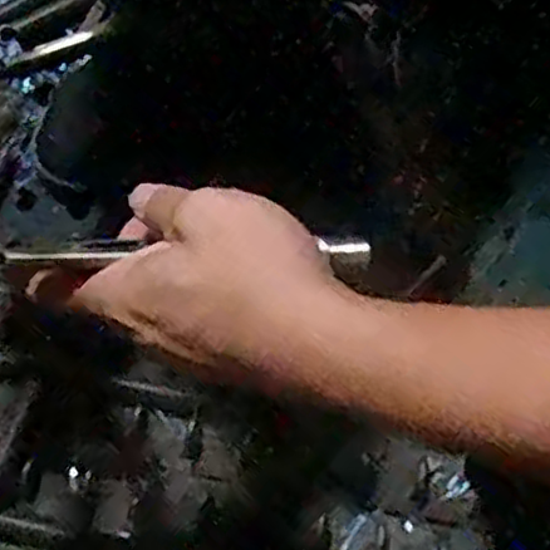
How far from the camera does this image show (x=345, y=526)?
0.674m

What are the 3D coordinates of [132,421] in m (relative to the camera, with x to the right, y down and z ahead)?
(-0.110, 0.111, 0.654)

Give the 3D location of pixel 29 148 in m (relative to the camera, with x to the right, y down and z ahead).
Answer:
(-0.226, -0.116, 0.755)

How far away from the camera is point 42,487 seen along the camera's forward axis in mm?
647

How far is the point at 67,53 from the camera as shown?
0.753m

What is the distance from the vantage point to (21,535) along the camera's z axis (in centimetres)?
64.7

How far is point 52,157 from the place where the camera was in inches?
30.29

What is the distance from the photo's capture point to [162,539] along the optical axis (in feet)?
2.158

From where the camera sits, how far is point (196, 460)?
663 millimetres

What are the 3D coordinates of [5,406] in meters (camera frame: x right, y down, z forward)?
(-0.208, 0.101, 0.647)

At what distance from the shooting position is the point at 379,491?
68.1 centimetres

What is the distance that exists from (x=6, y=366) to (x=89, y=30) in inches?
12.43

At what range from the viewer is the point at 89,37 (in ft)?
2.479
